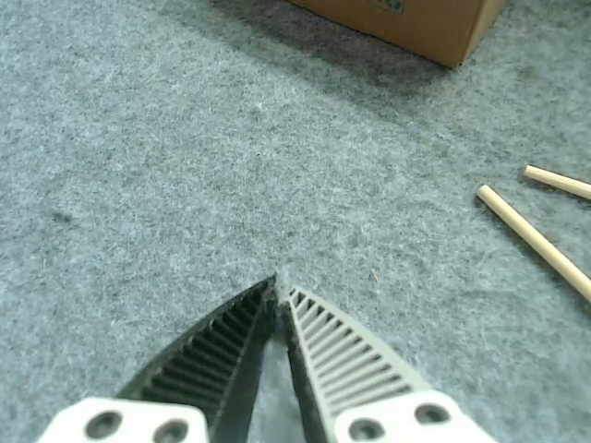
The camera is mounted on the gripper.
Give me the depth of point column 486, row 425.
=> 14.3 centimeters.
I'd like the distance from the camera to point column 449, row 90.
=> 20.0 centimeters.
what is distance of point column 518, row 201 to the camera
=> 17.4 centimeters.
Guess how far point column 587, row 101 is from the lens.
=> 19.0 centimeters.
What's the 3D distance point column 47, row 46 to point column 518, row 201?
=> 26.0 centimeters.
